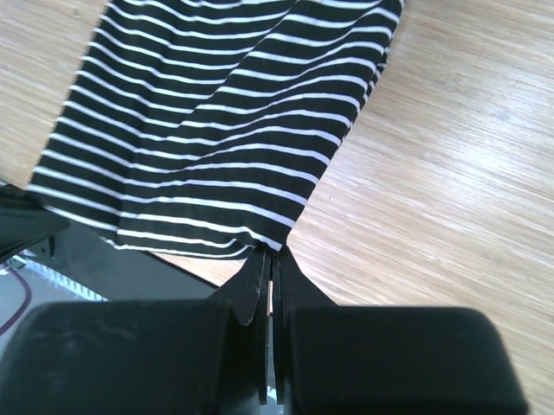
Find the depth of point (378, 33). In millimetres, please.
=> 176 mm.
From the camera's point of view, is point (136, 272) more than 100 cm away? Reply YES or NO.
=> NO.
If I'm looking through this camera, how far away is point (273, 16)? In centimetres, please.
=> 21.2 cm.
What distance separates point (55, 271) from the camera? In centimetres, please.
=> 44.4 cm.
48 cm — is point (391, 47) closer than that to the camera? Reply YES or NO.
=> YES.
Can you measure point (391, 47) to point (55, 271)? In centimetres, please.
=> 47.1 cm.
